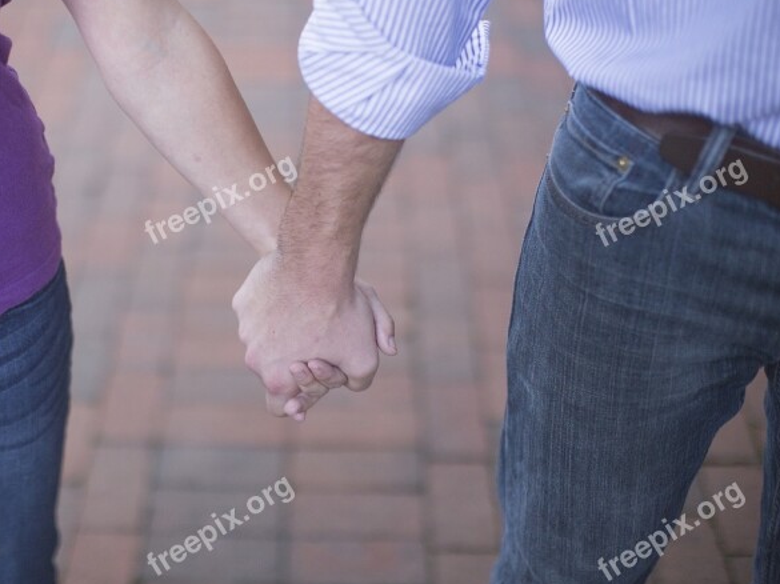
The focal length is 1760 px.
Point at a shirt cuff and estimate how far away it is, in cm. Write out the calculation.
Position in the image: (378, 64)
Opposite edges: (306, 27), (448, 104)
Size in the image = √((448 - 306)² + (104 - 27)²) = 162 px
Real size ≈ 13.4 cm
Distance = focal length × real size / size in the image = 1760 × 13.4 / 162 = 145.6 cm
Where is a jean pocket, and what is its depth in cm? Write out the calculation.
Position in the image: (606, 171)
Opposite edges: (548, 162), (680, 183)
Size in the image = √((680 - 548)² + (183 - 162)²) = 134 px
Real size ≈ 10.7 cm
Distance = focal length × real size / size in the image = 1760 × 10.7 / 134 = 140.5 cm
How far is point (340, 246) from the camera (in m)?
1.56
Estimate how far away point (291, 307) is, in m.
1.62
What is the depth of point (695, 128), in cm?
136.5
